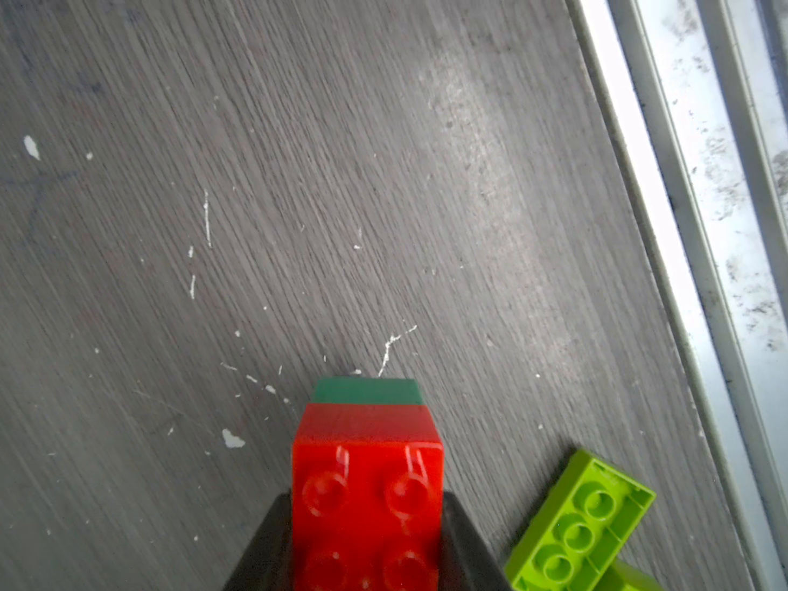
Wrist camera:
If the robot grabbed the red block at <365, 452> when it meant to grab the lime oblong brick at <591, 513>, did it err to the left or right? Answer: left
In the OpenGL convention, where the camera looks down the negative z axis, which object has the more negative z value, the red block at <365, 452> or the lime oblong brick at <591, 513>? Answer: the lime oblong brick
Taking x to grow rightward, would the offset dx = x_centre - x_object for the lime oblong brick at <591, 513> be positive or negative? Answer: negative
